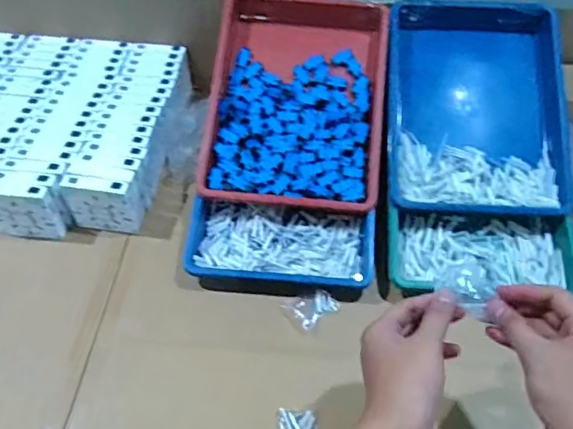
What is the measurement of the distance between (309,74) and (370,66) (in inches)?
3.45

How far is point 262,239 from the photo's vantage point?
2.293ft

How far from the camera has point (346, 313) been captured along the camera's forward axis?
0.64 metres

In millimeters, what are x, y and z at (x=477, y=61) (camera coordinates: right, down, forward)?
(282, -226, 773)

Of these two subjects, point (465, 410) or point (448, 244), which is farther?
point (448, 244)

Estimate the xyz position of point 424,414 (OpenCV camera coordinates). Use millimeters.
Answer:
(101, 147, 381)

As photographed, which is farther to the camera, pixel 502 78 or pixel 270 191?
pixel 502 78

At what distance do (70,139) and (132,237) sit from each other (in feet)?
0.53

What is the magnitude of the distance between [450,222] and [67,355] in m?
0.51

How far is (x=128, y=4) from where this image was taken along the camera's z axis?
0.86 metres

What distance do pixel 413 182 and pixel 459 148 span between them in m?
0.09

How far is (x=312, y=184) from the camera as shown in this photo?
27.43 inches

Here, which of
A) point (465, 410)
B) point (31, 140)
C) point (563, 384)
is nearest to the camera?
point (563, 384)

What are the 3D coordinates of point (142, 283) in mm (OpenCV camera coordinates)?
(-185, 89, 680)

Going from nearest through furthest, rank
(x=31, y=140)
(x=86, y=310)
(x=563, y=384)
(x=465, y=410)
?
1. (x=563, y=384)
2. (x=465, y=410)
3. (x=86, y=310)
4. (x=31, y=140)

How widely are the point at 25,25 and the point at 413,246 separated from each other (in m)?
0.73

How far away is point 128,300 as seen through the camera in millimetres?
667

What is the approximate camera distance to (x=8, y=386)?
59.8cm

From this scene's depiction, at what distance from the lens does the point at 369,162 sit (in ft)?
2.27

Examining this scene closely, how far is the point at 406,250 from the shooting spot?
676mm

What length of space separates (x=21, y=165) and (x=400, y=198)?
1.638ft

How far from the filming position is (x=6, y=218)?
2.312ft

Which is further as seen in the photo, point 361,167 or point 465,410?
point 361,167
